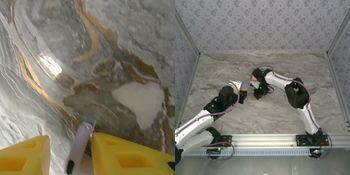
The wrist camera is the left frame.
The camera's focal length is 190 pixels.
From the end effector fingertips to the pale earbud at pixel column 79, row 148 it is 0.5 cm.
